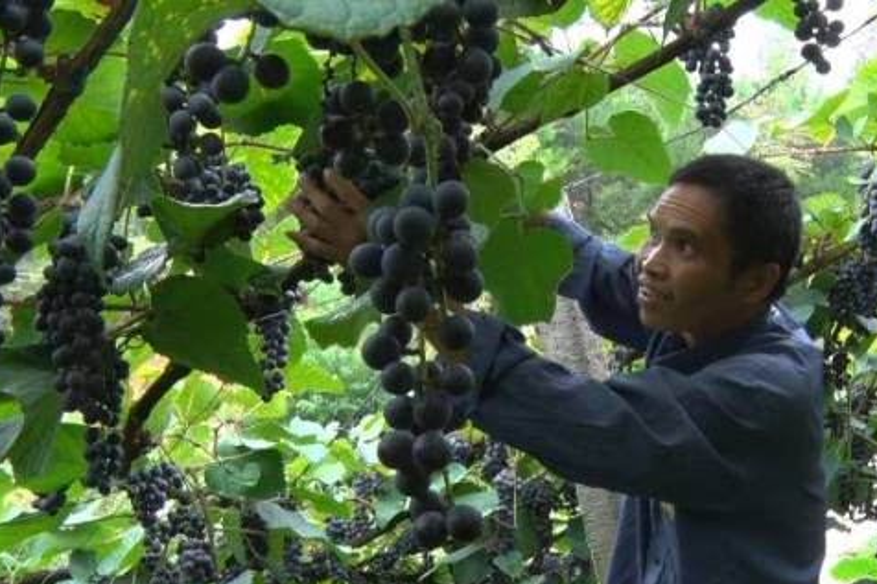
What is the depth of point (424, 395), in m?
0.656
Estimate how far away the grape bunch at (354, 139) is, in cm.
76.0
